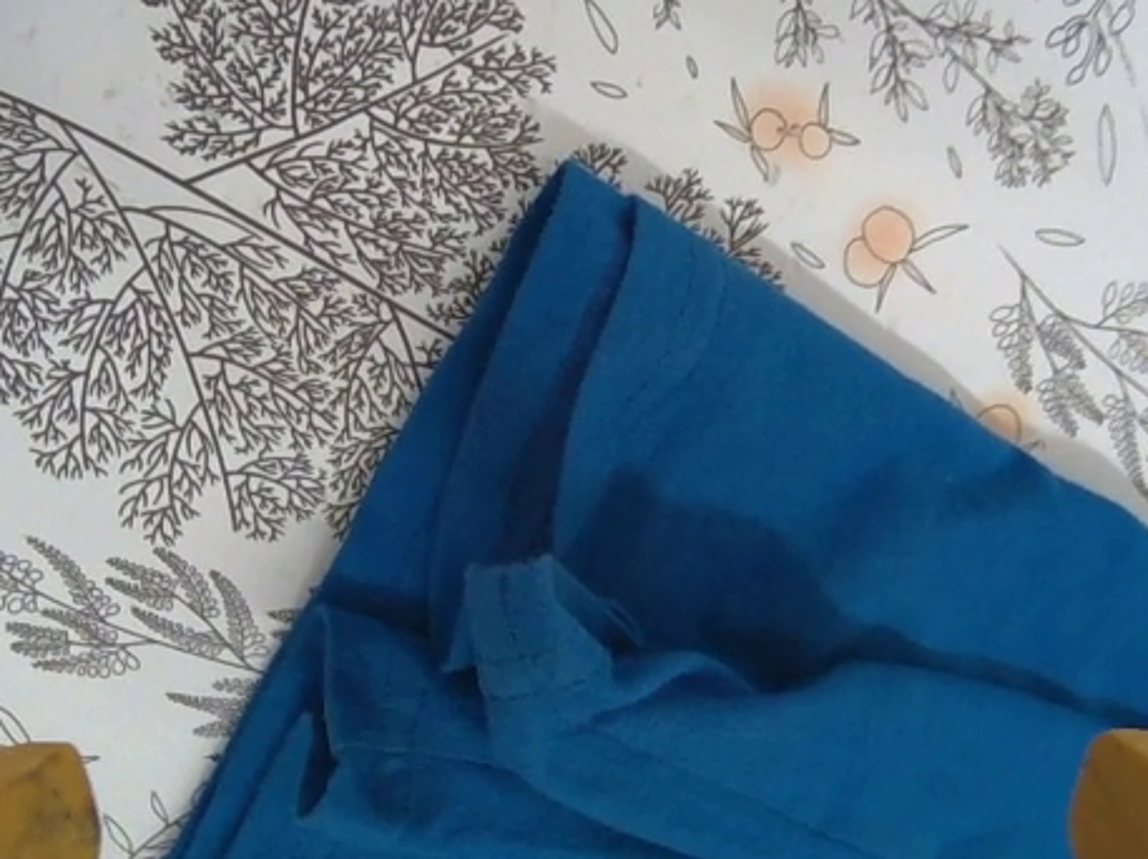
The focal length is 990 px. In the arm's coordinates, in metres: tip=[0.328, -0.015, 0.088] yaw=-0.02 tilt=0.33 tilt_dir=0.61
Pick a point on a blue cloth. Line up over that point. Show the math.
Blue cloth: pixel (699, 676)
Spot straight below the gripper: (504, 621)
Gap right in the picture ≈ 0.033 m
Gap up in the picture ≈ -0.020 m
Picture right, in the arm's axes = (cos(yaw), sin(yaw)) = (cos(-0.02), sin(-0.02)) = (1.000, -0.020)
Picture up, in the arm's axes = (-sin(yaw), cos(yaw)) = (0.020, 1.000)
Move = gap right * picture right + gap up * picture up = 0.033 * (1.000, -0.020) + (-0.020) * (0.020, 1.000) = (0.033, -0.021) m
New position = tip + move = (0.328, -0.015) + (0.033, -0.021) = (0.361, -0.036) m
Length of the move = sqrt(0.033^2 + (-0.021)^2) = 0.039 m
Lined up already (within 0.02 m)? 0.039 >= 0.02, so no
